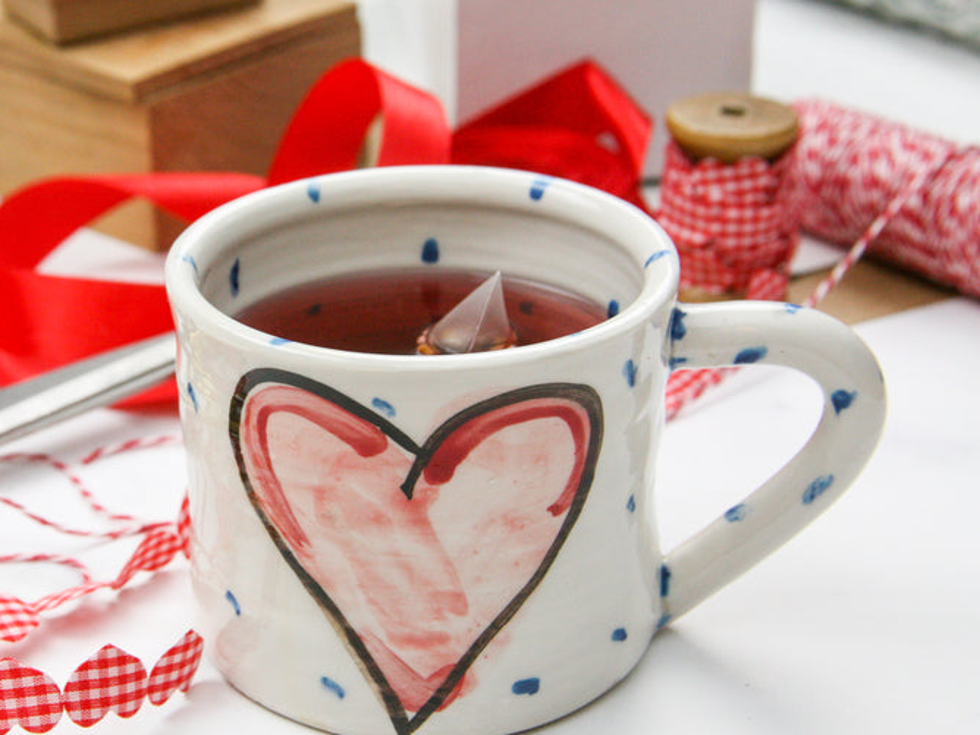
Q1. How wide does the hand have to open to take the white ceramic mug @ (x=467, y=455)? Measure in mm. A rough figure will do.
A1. 101 millimetres

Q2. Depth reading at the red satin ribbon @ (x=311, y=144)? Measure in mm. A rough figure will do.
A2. 542 millimetres

